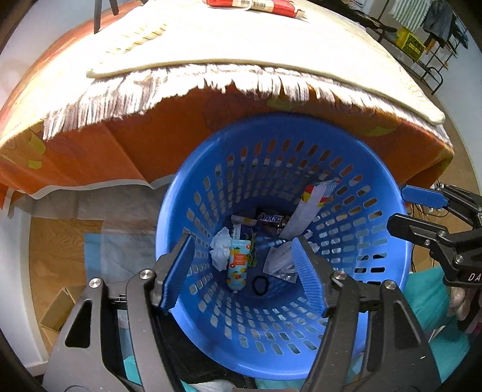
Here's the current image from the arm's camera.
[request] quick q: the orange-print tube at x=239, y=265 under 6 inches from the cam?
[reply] no
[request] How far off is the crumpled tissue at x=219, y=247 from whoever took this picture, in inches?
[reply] around 12.2 inches
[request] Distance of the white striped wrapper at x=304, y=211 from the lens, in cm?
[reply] around 27.9 centimetres
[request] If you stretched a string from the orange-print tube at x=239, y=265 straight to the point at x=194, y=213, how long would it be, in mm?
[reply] around 189 millimetres
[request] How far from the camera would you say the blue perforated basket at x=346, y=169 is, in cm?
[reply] around 20.1 centimetres
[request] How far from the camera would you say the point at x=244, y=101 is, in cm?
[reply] around 12.6 centimetres
